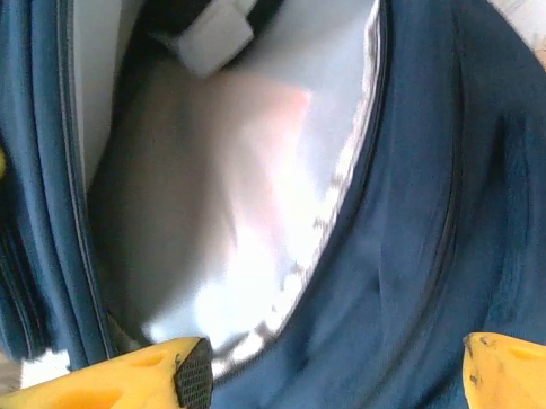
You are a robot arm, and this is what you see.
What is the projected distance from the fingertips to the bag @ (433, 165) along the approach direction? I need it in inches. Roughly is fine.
3 inches
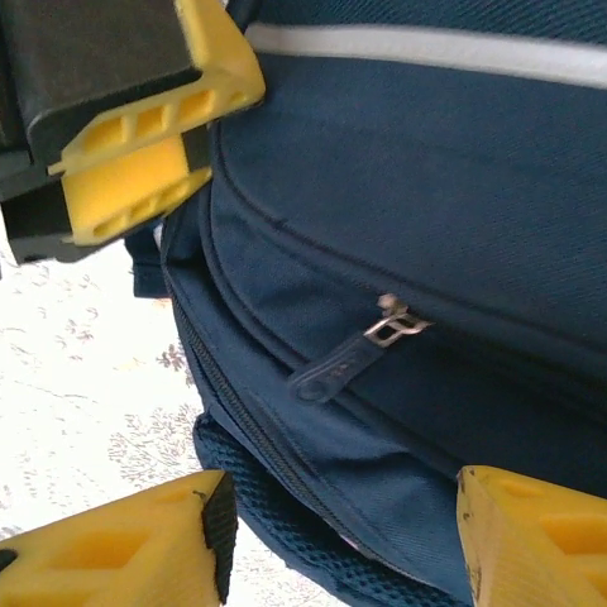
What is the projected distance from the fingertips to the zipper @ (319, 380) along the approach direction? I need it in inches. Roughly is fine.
2 inches
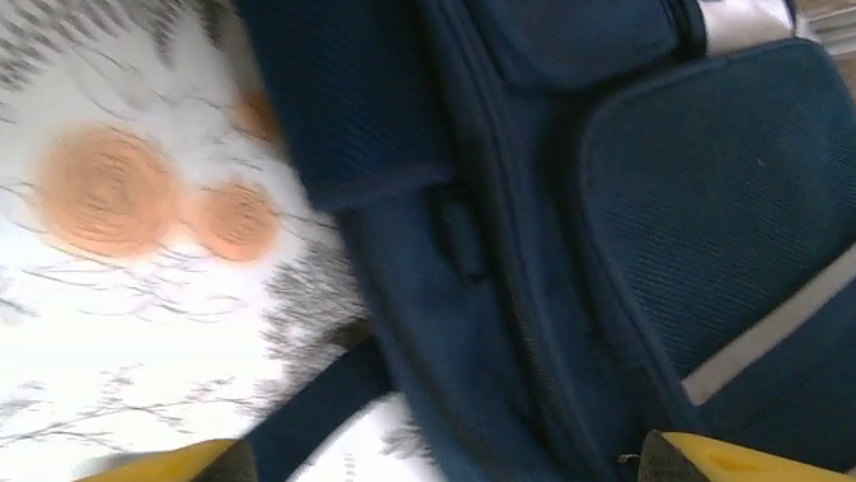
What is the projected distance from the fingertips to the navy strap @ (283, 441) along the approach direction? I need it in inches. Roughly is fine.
4 inches
